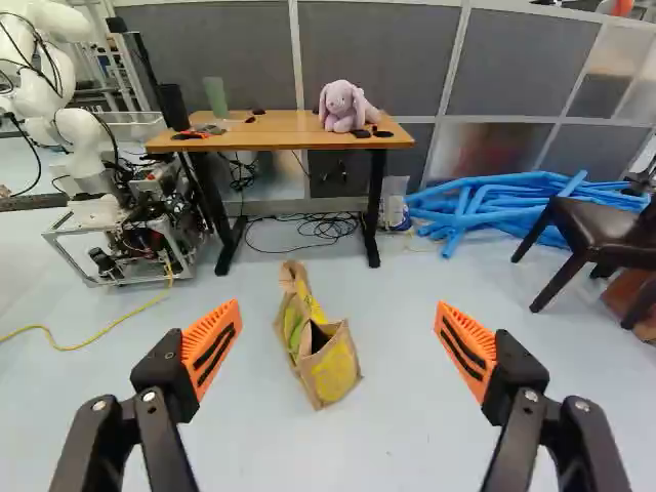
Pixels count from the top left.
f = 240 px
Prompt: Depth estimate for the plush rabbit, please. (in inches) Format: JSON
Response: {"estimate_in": 39.5}

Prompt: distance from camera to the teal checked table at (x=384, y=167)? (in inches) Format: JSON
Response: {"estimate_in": null}

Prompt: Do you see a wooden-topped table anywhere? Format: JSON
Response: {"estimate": true}

